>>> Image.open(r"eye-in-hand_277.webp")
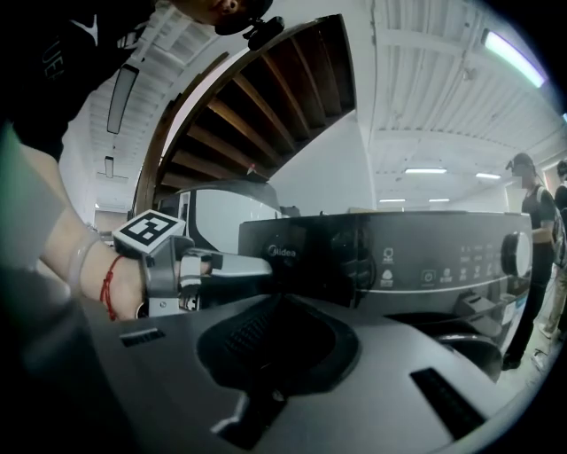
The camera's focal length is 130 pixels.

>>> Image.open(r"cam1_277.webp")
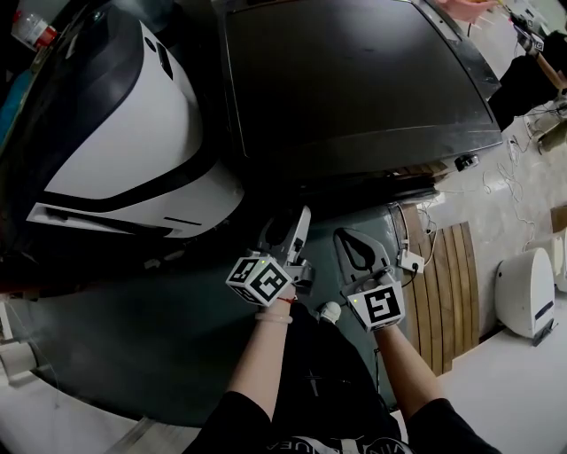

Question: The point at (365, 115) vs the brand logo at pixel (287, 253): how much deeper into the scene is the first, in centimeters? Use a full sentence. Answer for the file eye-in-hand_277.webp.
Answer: Measured from the camera, the point at (365, 115) sits behind the brand logo at pixel (287, 253) by 110.3cm.

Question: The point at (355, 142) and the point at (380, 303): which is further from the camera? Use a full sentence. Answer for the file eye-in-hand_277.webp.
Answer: Looking at the point at (355, 142) and the point at (380, 303), the one further back is the point at (355, 142).

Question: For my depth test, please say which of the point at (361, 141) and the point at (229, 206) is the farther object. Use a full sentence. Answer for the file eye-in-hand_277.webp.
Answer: Depth comparison of the point at (361, 141) and the point at (229, 206): the farther is the point at (361, 141).

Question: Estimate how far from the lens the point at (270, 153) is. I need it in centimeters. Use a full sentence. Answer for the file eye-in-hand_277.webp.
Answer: From the lens, the point at (270, 153) is about 151.7cm away.

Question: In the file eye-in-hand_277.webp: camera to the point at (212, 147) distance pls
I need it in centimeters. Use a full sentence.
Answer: The point at (212, 147) has a depth from the camera of 103.7cm.

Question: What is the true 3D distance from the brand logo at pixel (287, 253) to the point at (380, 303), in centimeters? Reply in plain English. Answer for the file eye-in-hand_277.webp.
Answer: Straight-line distance, the brand logo at pixel (287, 253) to the point at (380, 303): 13.2cm.

